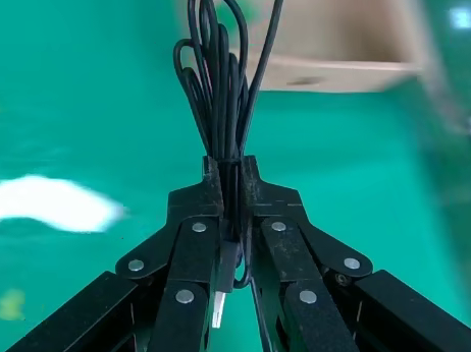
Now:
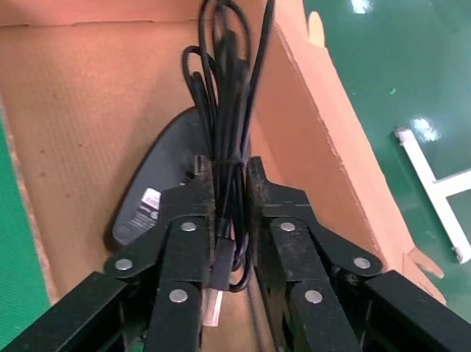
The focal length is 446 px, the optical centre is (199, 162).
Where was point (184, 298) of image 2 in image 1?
on the gripper
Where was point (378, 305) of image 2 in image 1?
on the gripper
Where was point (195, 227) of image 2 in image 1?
on the gripper
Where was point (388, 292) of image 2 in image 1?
on the gripper
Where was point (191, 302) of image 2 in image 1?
on the gripper
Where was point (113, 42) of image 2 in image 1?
out of view
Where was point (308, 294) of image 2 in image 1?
on the gripper
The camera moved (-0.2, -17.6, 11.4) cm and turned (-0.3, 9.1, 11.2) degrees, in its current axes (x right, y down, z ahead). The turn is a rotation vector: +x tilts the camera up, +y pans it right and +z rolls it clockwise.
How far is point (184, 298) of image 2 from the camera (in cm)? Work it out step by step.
In image 1: it moves with the camera, so can't triangulate
Estimated depth ≈ 8.7 cm
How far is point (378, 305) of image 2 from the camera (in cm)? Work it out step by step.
In image 1: it moves with the camera, so can't triangulate
Estimated depth ≈ 9.2 cm
